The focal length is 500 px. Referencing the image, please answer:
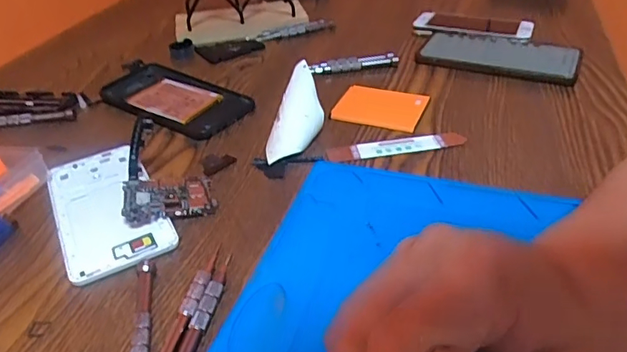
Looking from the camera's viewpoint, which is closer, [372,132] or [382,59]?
[372,132]

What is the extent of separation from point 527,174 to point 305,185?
17.0cm

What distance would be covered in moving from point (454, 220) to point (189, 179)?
206mm

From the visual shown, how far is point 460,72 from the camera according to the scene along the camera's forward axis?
53.6 cm

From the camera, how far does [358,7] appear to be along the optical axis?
0.95m

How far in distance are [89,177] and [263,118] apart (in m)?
0.16

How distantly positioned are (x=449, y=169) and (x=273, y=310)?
0.605ft

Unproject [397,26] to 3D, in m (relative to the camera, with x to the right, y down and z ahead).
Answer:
(0.163, -0.290, 0.976)

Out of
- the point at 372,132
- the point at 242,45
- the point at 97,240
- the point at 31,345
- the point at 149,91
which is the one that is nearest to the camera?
the point at 31,345

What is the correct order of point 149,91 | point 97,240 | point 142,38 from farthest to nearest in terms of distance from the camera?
point 142,38, point 149,91, point 97,240

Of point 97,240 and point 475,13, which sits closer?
point 97,240

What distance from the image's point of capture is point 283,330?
0.28 metres

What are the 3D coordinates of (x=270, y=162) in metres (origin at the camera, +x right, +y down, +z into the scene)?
(-0.035, -0.012, 0.417)

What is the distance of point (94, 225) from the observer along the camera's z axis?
14.35 inches

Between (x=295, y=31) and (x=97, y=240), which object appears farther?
(x=295, y=31)

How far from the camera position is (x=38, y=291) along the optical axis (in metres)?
0.32

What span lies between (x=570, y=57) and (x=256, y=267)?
1.353 ft

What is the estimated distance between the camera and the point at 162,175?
407 mm

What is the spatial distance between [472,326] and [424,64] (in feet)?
1.46

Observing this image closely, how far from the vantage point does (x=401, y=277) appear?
17.4cm

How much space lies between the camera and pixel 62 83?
586 mm

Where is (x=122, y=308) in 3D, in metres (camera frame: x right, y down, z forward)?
(-0.116, 0.081, 0.307)

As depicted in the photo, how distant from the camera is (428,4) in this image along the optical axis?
2.826 feet
